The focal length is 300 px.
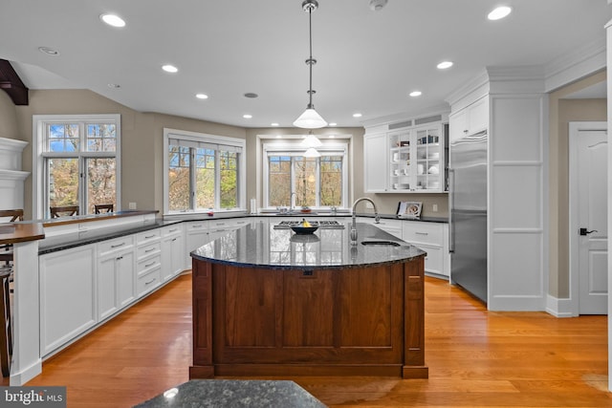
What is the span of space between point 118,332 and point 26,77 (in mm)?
4743

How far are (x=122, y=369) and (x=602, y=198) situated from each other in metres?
4.83

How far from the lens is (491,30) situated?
8.11 ft

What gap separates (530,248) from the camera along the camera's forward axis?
3297 millimetres

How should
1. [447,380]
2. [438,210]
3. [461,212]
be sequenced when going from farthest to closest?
[438,210] → [461,212] → [447,380]

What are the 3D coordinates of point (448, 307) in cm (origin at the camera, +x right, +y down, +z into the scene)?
(165, 119, 344)

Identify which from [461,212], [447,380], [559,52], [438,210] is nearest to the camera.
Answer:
[447,380]

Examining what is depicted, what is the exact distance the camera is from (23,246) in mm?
1994

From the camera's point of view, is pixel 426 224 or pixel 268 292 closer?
pixel 268 292

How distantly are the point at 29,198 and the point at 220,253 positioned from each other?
516 centimetres

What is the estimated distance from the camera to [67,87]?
5000mm

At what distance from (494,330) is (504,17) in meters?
2.72

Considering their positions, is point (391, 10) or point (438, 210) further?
point (438, 210)

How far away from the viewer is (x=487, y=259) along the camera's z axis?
337cm

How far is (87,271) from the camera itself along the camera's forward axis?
2639 mm

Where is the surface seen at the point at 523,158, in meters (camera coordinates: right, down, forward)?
(2.39, -0.50, 3.27)

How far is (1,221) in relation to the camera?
464 centimetres

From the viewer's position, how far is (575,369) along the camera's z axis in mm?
2203

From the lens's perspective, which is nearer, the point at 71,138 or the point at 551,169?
the point at 551,169

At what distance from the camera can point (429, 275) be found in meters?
4.70

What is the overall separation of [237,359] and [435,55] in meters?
3.24

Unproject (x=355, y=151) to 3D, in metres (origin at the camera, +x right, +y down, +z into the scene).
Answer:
(0.99, -1.06, 5.99)

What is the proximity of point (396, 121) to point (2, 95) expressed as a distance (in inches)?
257
